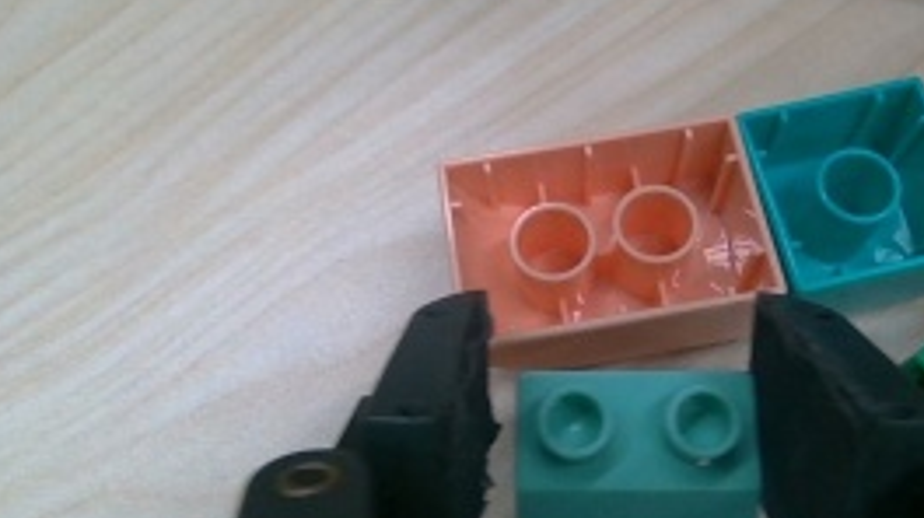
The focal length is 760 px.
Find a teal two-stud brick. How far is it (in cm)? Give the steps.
Pixel: (635, 439)
Edge pixels: (519, 495), (757, 495)
Apparent size = 757 - 519 = 238 px
Actual size: about 2.7 cm
Distance from the camera = focal length * actual size / apparent size = 760 * 2.7 / 238 = 8.6 cm
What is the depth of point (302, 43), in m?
0.157
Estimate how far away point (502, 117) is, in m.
0.149
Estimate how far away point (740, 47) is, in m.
0.153
